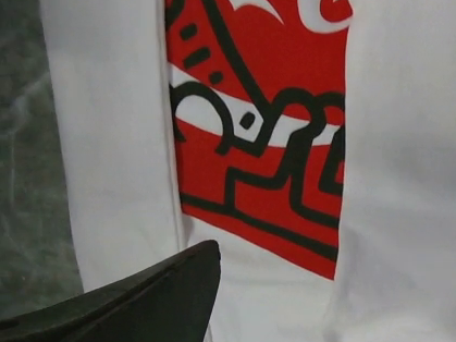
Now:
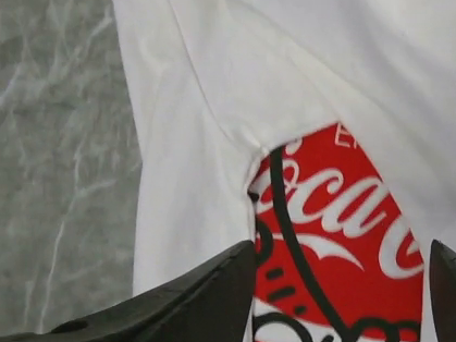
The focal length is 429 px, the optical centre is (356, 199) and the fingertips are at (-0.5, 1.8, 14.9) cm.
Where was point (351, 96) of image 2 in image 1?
out of view
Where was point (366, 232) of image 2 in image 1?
out of view
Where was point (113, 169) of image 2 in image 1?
out of view
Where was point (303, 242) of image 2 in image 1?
out of view
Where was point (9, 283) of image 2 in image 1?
out of view
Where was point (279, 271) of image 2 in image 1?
[192, 28]
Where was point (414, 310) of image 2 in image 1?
[339, 80]
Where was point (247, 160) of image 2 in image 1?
out of view
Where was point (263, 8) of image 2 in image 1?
out of view
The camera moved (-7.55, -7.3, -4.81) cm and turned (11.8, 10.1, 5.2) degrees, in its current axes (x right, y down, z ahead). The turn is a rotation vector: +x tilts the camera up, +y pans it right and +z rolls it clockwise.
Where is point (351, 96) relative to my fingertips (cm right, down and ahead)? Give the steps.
Match in image 1: out of view, so can't triangulate
Depth ≈ 22.3 cm
Right of the camera = (x − centre x) × depth ÷ focal length = (351 − 356) × 22.3 ÷ 429 = -0.3 cm
Down from the camera = (y − centre y) × depth ÷ focal length = (96 − 199) × 22.3 ÷ 429 = -5.4 cm
Offset = (right, down, depth) − fingertips = (-0.3, -5.4, 22.3) − (-0.5, 1.8, 14.9) = (0.2, -7.2, 7.4) cm
If I closed now, would that point be between the fingertips? no
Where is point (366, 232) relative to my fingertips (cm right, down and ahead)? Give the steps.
Match in image 1: out of view, so can't triangulate
Depth ≈ 23.5 cm
Right of the camera = (x − centre x) × depth ÷ focal length = (366 − 356) × 23.5 ÷ 429 = 0.5 cm
Down from the camera = (y − centre y) × depth ÷ focal length = (232 − 199) × 23.5 ÷ 429 = 1.8 cm
Offset = (right, down, depth) − fingertips = (0.5, 1.8, 23.5) − (-0.5, 1.8, 14.9) = (1.0, 0.0, 8.6) cm
If I closed now, would that point be between the fingertips? no
